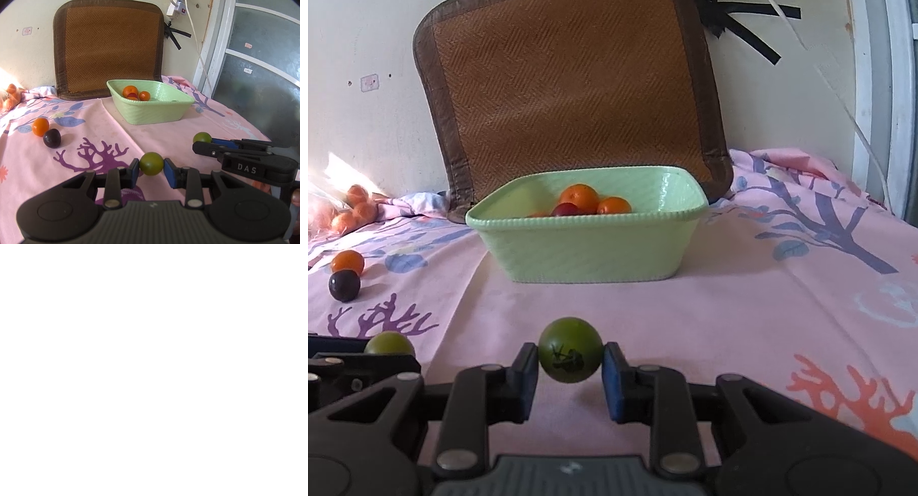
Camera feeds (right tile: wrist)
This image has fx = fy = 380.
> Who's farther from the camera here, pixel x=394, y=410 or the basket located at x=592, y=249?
The basket located at x=592, y=249 is the farther one.
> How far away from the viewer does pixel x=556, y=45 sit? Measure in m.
I'd say 0.436 meters.
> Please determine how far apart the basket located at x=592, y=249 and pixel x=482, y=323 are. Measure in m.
Looks like 0.086 meters.
